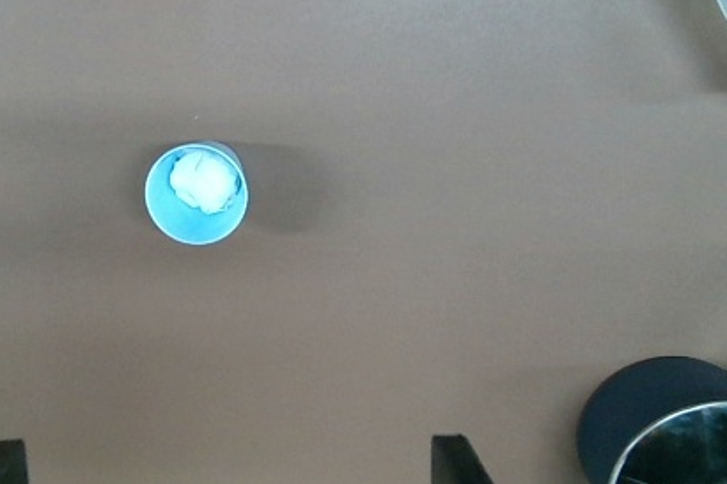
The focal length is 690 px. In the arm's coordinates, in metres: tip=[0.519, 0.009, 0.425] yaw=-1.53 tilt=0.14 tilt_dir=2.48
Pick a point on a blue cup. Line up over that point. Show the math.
Blue cup: at (195, 192)
Spot straight below the gripper: (306, 153)
Gap right in the picture ≈ -0.092 m
Gap up in the picture ≈ -0.029 m
Picture right, in the arm's axes = (cos(yaw), sin(yaw)) = (cos(-1.53), sin(-1.53)) = (0.041, -0.999)
Picture up, in the arm's axes = (-sin(yaw), cos(yaw)) = (0.999, 0.041)
Move = gap right × picture right + gap up × picture up = -0.092 × (0.041, -0.999) + (-0.029) × (0.999, 0.041) = (-0.033, 0.091) m
Goal = tip + move = (0.519, 0.009) + (-0.033, 0.091) = (0.486, 0.100) m
Length of the move = √((-0.033)² + 0.091²) = 0.097 m
Lined up before moving (within 0.02 m)? 0.097 ≥ 0.02, so no
